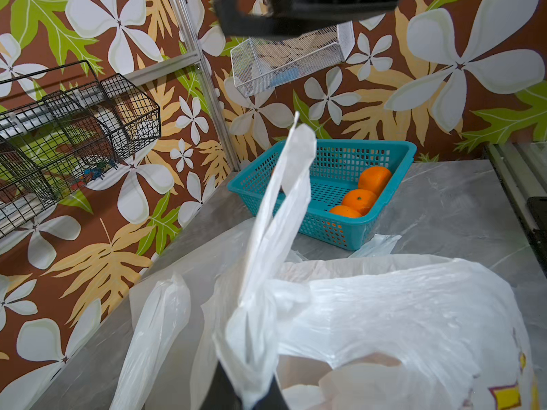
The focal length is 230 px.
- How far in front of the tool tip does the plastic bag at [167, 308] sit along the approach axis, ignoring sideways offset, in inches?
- 5.3 inches.
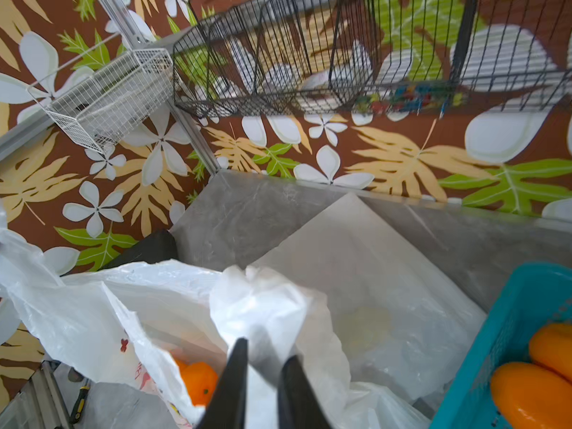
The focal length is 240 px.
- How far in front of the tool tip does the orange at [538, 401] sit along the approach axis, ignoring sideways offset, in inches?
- 3.2 inches.
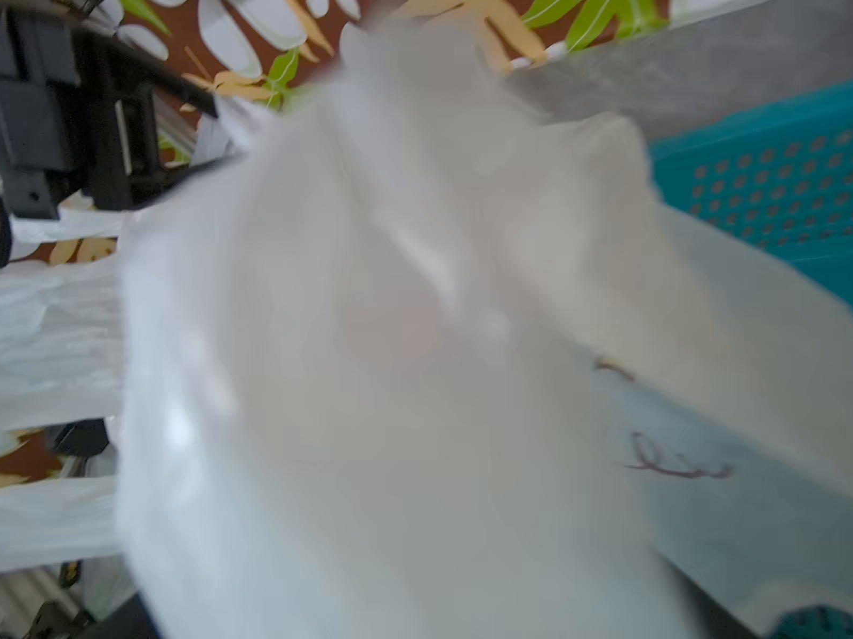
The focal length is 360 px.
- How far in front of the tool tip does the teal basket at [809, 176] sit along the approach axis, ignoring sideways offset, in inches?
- 6.5 inches.
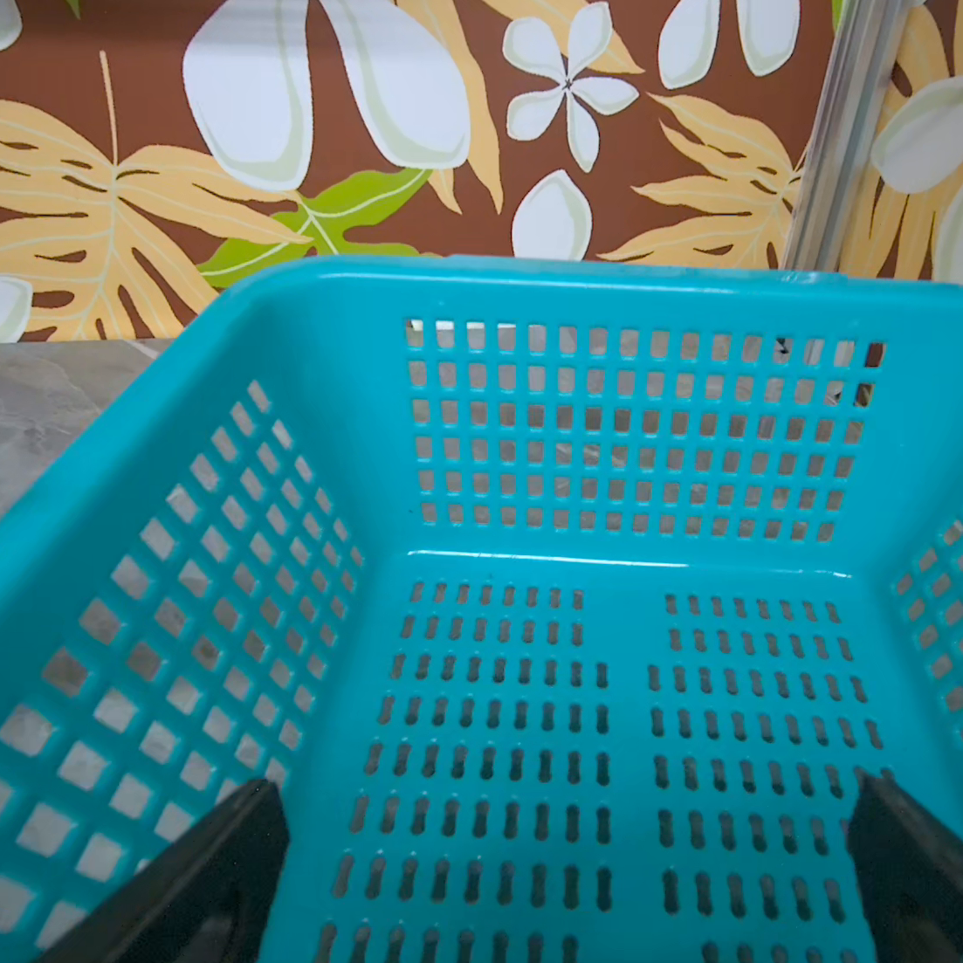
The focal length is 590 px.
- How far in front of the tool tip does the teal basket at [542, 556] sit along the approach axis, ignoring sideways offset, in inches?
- 6.1 inches.
